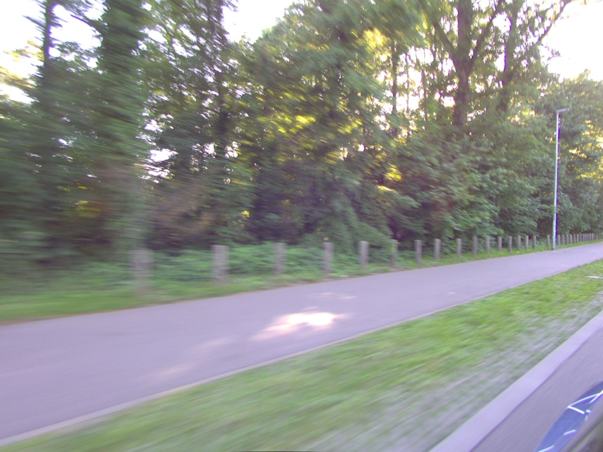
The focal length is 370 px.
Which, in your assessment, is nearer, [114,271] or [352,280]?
[114,271]

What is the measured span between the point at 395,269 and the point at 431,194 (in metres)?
4.44

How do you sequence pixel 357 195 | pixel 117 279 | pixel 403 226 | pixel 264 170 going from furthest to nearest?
pixel 403 226 > pixel 357 195 > pixel 264 170 > pixel 117 279

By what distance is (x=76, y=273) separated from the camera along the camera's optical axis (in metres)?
7.46

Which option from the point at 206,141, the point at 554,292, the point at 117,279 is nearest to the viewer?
the point at 117,279

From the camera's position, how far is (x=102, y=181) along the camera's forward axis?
8074 mm

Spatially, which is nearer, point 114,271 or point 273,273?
point 114,271

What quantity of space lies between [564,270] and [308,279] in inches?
365

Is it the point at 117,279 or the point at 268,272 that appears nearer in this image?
the point at 117,279

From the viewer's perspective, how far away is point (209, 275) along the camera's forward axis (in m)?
8.14

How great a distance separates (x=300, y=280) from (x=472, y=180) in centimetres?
985

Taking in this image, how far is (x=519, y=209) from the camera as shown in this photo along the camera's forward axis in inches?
909

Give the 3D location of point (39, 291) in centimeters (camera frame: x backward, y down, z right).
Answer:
(-634, 112, -462)

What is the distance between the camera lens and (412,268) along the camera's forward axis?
1207cm

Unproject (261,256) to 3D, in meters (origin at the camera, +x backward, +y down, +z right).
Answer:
(-9.72, 0.77, -1.04)

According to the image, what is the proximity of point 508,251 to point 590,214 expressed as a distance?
25.4 meters

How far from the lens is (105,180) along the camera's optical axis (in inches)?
316

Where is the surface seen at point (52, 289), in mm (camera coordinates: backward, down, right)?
(-6148, 1047, -4234)

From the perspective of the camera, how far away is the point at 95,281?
6.66 meters

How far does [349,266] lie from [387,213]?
6.43 m

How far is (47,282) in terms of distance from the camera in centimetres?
704

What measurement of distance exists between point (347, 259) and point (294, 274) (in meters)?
2.98

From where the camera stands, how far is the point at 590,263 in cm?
1556
